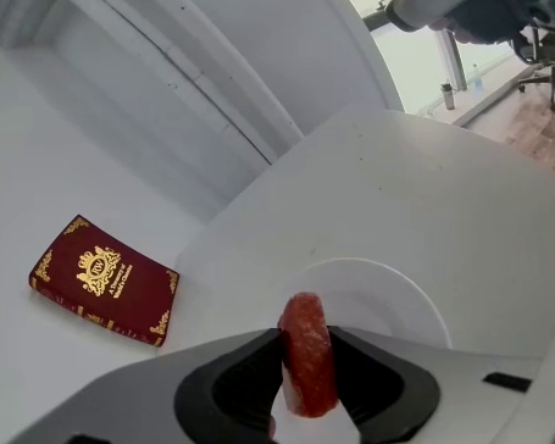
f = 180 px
- lens-to-small white plate at (401, 284) distance (meters): 0.10
- the spot at (198, 196) depth estimate (meters): 0.81
- the small white plate at (401, 284) to the spot at (238, 166) straight line (meters): 0.98
- the spot at (294, 143) depth (from camera) (meters): 0.73
